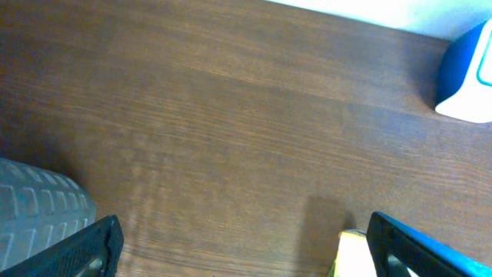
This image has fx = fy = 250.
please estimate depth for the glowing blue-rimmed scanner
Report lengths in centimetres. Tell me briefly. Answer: About 34.3 centimeters.
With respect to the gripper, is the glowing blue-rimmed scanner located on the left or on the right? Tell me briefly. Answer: From what I can see, right.
